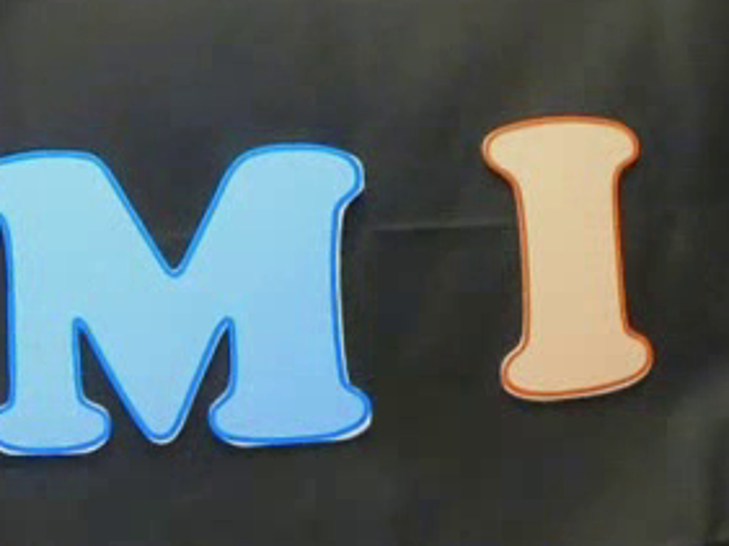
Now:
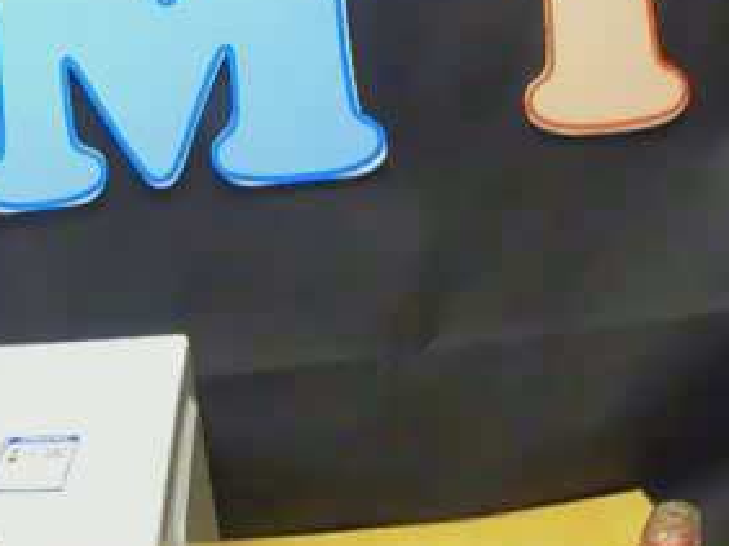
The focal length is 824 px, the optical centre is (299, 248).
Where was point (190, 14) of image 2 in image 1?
[195, 286]
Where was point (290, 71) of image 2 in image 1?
[286, 344]
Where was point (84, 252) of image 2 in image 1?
[85, 495]
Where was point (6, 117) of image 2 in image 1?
[18, 368]
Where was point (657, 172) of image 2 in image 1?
[621, 428]
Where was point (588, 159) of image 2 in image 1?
[557, 419]
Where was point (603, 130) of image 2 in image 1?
[572, 396]
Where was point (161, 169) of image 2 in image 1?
[161, 427]
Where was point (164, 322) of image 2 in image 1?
out of view
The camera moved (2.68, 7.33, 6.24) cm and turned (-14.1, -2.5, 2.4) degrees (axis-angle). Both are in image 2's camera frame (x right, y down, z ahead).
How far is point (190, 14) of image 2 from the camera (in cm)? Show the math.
In image 1: (195, 286)
Lens distortion: too large to triangulate
Estimated depth ≈ 61.4 cm
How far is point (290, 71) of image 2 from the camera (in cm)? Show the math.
In image 1: (286, 344)
Lens distortion: too large to triangulate
Estimated depth ≈ 63.1 cm
